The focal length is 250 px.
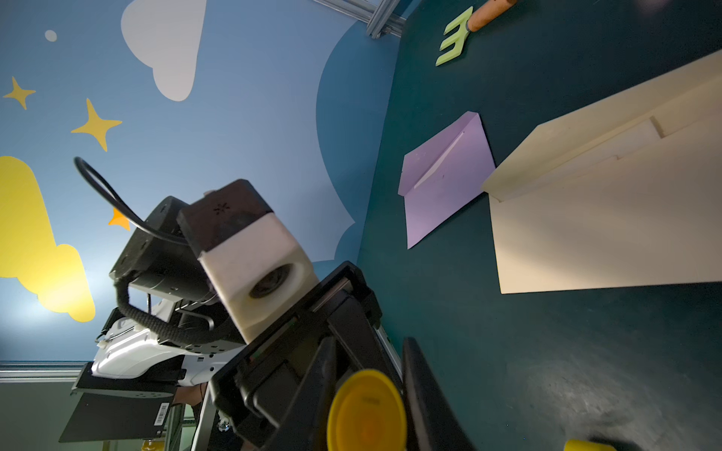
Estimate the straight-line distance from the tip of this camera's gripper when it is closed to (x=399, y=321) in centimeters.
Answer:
40.5

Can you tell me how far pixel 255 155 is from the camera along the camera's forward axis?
0.669 meters

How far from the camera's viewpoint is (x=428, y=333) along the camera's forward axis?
0.381 meters

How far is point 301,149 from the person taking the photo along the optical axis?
27.34 inches

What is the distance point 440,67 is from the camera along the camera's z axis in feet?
1.565

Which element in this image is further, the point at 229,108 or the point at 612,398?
the point at 229,108

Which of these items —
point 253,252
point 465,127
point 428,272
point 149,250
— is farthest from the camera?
point 428,272

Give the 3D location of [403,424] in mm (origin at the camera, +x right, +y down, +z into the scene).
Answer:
(11, 53, 67)

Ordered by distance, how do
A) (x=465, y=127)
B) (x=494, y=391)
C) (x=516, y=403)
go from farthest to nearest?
(x=465, y=127)
(x=494, y=391)
(x=516, y=403)

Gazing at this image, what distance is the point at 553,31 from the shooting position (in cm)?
26.5

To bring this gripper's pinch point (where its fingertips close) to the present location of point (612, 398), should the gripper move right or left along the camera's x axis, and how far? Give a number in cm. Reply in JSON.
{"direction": "right", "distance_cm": 17.1}

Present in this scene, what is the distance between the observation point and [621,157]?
192 mm

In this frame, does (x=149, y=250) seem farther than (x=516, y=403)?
No

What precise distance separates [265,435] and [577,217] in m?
0.270

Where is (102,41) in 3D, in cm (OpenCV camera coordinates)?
(-58.1, -35.1, 56.3)

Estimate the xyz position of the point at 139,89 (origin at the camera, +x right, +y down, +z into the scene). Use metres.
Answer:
(-0.521, -0.264, 0.590)

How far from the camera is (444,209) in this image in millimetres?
391

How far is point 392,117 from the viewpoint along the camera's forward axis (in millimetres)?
666

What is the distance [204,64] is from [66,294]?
24.00 inches

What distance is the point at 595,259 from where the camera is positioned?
0.198 meters

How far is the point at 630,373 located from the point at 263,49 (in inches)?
31.88

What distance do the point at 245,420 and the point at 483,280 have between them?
0.876 feet

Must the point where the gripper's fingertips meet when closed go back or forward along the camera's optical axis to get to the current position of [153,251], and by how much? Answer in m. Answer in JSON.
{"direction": "forward", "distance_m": 0.081}

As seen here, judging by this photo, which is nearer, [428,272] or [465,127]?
[465,127]

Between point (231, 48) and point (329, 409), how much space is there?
2.530 feet

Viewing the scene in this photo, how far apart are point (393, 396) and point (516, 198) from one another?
267mm

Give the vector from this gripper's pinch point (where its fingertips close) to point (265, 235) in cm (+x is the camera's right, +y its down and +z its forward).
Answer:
(-4.2, -4.2, 0.3)
